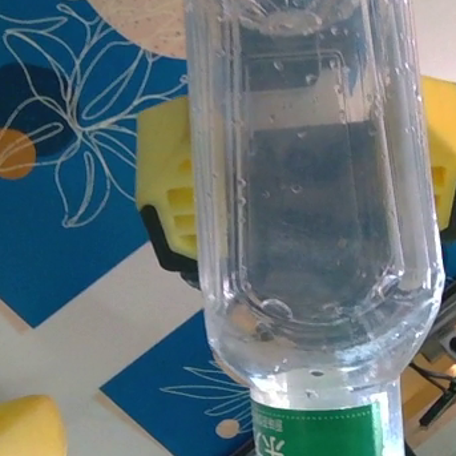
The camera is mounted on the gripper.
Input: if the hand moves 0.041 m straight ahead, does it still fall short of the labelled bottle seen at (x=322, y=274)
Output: No
